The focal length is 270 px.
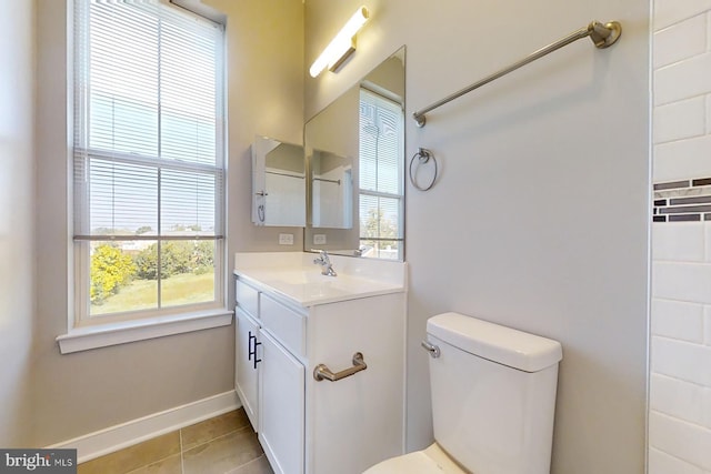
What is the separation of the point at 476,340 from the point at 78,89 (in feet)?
7.22

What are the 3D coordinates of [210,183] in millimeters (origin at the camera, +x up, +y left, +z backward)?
(358, 973, -1822)

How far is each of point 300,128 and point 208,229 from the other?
39.7 inches

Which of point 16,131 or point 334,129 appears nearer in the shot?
point 16,131

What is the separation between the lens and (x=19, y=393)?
1165 mm

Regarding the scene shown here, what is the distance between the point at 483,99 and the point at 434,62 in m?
0.31

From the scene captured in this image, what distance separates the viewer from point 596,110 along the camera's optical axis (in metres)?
0.69

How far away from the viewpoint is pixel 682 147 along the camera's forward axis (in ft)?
1.86

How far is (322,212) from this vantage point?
1.88 meters

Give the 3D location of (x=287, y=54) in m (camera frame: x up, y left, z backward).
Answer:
(1.36, 0.51, -2.03)

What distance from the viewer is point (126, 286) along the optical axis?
5.15 feet

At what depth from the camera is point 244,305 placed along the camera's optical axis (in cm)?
161

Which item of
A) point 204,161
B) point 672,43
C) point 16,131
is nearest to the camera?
point 672,43

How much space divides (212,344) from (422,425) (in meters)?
1.36

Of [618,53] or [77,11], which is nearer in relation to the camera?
[618,53]

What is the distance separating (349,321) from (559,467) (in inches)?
28.9

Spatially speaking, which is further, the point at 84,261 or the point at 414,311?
the point at 84,261

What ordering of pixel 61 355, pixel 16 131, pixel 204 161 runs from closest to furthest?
pixel 16 131 → pixel 61 355 → pixel 204 161

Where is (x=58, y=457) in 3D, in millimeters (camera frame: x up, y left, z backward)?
(-1063, 1429, -1305)

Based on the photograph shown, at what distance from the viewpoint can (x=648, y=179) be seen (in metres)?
0.62

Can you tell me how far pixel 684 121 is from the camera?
563mm

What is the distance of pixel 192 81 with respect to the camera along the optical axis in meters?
1.77

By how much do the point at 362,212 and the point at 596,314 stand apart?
1.04 metres
